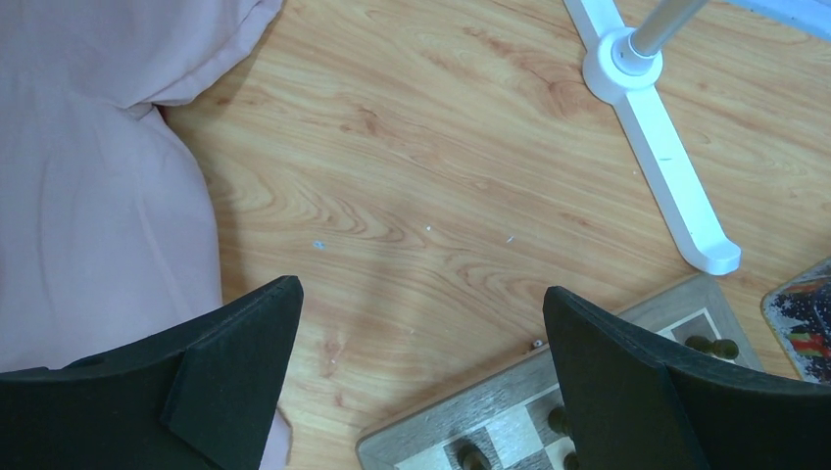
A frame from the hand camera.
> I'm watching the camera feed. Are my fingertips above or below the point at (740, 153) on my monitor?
below
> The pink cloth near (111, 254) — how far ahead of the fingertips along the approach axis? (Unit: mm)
about 64 mm
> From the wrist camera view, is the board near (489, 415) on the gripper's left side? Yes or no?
no
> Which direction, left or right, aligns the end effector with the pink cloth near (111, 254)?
left
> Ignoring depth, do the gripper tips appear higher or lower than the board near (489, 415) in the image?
higher
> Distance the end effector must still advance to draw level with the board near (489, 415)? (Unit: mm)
about 9 mm
